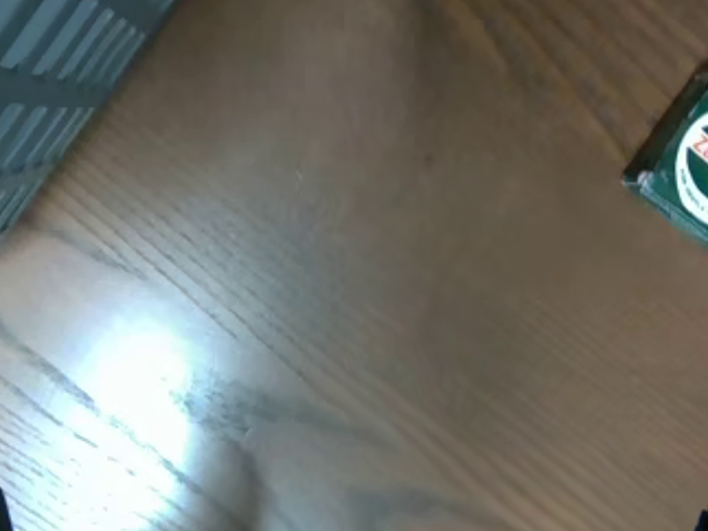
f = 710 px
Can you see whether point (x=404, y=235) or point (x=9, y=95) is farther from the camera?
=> Point (x=404, y=235) is deeper.
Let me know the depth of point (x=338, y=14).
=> Maybe 13.1 inches.
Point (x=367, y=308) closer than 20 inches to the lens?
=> yes
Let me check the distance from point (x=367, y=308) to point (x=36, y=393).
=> Looks like 6.7 inches.
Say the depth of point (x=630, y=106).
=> About 13.6 inches.
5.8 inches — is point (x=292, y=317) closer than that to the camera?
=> no
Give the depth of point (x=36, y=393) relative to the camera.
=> Its depth is about 13.8 inches.
